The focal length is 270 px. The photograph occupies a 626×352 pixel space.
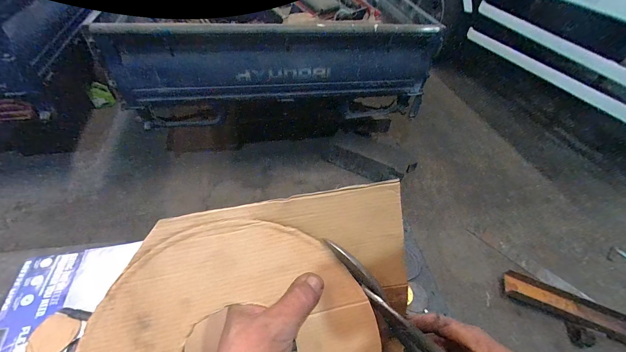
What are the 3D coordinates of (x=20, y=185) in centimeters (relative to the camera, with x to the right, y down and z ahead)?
(-197.4, 6.6, 181.8)

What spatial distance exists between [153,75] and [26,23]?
0.601m

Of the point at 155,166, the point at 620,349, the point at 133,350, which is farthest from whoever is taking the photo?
the point at 155,166

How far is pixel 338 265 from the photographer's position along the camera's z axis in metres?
0.268

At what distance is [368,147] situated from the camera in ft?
6.754

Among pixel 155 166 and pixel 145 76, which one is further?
pixel 155 166

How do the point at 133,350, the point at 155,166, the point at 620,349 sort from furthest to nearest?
the point at 155,166, the point at 620,349, the point at 133,350

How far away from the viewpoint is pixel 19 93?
1.369m

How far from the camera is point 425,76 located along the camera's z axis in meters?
1.692

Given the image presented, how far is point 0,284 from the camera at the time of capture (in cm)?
68.9

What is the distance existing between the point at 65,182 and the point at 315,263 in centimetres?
237.1

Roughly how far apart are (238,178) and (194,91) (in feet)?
2.187

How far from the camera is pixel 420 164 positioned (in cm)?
214.5

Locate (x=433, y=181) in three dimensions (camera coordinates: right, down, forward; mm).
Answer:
(935, 43, 2090)

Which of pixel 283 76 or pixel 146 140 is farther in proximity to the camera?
pixel 146 140

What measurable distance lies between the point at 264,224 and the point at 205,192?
179.8cm

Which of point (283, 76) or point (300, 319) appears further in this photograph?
point (283, 76)

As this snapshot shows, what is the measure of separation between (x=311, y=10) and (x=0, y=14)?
139.1cm

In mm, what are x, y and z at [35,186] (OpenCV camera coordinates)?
(-1889, 72, 1832)

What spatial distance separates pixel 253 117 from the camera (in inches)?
75.60

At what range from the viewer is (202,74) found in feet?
4.770

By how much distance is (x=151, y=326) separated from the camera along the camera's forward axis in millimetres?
229

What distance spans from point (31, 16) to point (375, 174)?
212.6 cm
